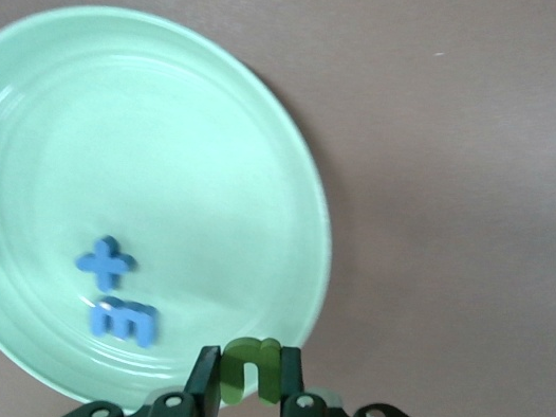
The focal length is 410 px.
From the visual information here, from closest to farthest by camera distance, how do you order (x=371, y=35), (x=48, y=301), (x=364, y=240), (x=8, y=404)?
1. (x=371, y=35)
2. (x=364, y=240)
3. (x=48, y=301)
4. (x=8, y=404)

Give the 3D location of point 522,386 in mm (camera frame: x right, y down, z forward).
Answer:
(130, 95, 212)

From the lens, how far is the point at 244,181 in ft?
0.65

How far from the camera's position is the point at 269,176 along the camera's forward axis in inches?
7.67

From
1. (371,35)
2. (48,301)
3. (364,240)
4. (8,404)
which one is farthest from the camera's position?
(8,404)

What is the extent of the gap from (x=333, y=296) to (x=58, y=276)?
0.503ft

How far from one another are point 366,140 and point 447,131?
0.04 metres

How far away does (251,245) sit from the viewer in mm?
206

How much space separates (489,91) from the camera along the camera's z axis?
7.09 inches

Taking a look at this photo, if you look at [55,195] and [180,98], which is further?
[55,195]

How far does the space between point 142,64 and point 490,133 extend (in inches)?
6.33

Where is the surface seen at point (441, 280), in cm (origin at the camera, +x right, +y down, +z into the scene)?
(8.2, 3.6, 20.3)

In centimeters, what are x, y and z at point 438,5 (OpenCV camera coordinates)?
(6.7, -8.4, 17.5)

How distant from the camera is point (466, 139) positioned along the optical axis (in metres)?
0.19

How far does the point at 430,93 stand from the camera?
7.22 inches

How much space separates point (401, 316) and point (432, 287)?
0.074ft

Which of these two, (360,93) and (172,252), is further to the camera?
(172,252)

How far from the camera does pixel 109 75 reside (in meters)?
0.19

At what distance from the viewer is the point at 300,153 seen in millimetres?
168

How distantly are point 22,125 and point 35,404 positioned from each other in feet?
0.59

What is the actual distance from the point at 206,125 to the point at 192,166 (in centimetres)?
2.1

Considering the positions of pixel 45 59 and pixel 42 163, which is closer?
pixel 45 59

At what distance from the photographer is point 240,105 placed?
0.19 m
